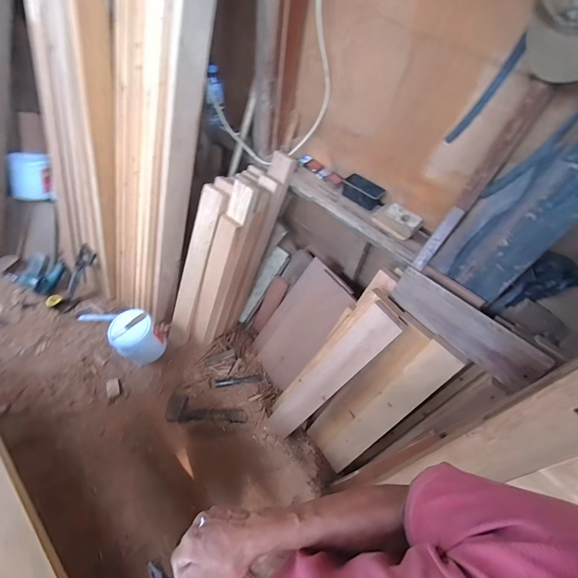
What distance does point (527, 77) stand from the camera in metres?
0.616

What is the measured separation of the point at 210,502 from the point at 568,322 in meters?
1.290

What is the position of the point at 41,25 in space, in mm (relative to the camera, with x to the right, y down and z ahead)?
(-803, -856, 1017)

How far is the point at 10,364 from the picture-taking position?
1385 mm

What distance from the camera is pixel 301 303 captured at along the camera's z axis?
4.461ft

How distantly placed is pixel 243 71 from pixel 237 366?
1266mm

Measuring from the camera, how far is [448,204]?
3.114 ft

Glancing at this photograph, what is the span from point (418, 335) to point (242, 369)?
2.867 ft

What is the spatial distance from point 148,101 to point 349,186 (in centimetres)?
71.2

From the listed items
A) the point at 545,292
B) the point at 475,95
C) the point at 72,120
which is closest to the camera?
the point at 475,95

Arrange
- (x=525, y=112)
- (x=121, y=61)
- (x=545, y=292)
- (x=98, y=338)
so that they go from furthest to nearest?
1. (x=98, y=338)
2. (x=121, y=61)
3. (x=545, y=292)
4. (x=525, y=112)

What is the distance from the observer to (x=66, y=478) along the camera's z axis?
1095 mm

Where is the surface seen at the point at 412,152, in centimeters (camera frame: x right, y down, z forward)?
(38.2, -42.1, 97.0)

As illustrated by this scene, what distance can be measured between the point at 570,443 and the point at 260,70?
1238 millimetres

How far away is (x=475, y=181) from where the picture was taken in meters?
0.787

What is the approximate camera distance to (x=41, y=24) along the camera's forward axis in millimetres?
1014

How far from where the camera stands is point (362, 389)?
1057 mm

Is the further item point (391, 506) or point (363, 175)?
point (363, 175)

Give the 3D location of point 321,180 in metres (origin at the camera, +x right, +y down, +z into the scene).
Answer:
(0.119, -0.402, 1.158)

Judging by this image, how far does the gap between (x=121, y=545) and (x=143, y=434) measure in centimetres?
34.4

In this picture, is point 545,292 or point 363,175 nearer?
point 545,292

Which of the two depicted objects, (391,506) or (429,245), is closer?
(391,506)

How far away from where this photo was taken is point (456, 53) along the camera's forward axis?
2.440 feet
